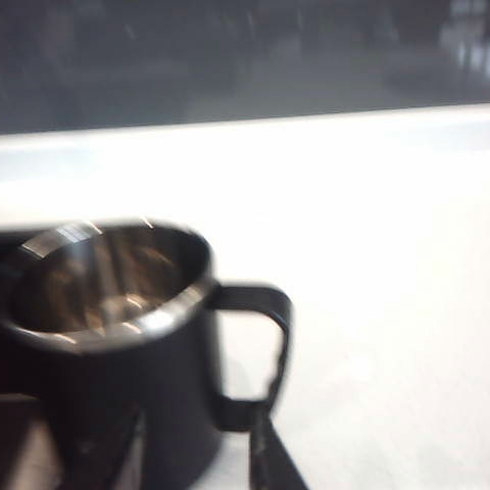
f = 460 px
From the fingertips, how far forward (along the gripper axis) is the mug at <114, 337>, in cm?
5.5 cm
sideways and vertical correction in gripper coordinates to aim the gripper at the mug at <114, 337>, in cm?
3.6 cm left, 2.8 cm down
